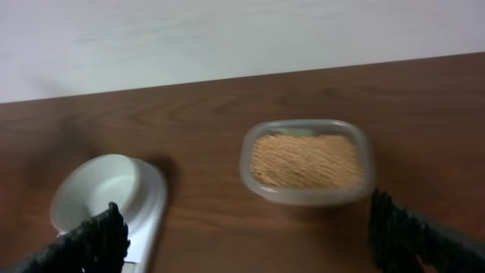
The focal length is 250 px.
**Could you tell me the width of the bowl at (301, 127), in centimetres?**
16.4 centimetres.

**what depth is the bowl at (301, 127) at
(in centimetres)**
35.9 centimetres.

